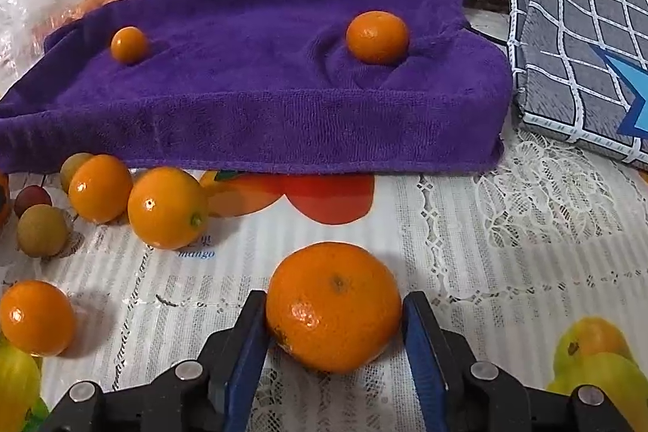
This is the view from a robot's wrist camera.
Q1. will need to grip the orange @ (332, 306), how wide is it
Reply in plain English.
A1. Around 0.040 m, I'd say.

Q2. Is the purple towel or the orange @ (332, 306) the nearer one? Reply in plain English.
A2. It looks like the orange is nearer.

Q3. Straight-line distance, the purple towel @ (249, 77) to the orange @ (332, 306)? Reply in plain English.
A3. ~0.172 m

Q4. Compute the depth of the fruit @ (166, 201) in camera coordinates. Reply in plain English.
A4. Maybe 0.131 m.

